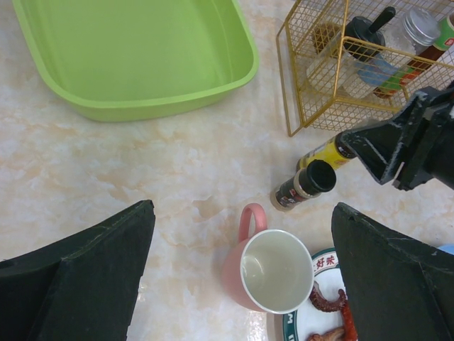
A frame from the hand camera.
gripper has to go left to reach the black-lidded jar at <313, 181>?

No

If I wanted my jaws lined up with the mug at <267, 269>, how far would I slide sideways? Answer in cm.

Right 3.4 centimeters

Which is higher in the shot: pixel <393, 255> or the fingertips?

The fingertips

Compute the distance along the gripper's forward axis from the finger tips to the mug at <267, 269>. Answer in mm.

71 millimeters

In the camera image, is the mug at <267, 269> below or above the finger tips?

Below

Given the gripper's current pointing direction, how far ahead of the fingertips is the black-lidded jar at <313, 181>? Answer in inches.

5.5 inches

